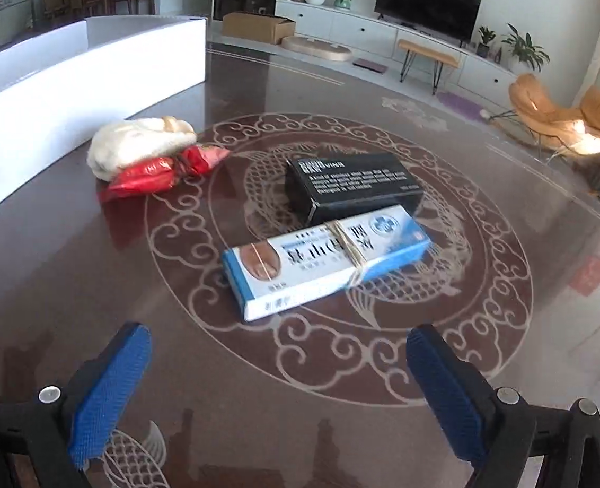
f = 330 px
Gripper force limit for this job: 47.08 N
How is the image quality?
The picture is somewhat soft, but the items in the middle are clear enough to make out.
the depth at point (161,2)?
That's 313.4 centimeters.
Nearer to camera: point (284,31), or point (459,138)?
Point (459,138), I think.
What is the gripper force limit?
47.08 N
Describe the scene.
Two gripper fingers with blue pads reach over a shiny brown table decorated with a circular pattern and fish designs. On it are a blue and white box with a band around it, a black box with white print, and a pale bundle beside shiny red packaging. A living area with a white cabinet, a plant and a tan chair is behind.
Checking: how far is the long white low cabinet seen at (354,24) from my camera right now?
I'd estimate 230.8 centimeters.
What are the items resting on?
A glossy dark brown patterned tabletop
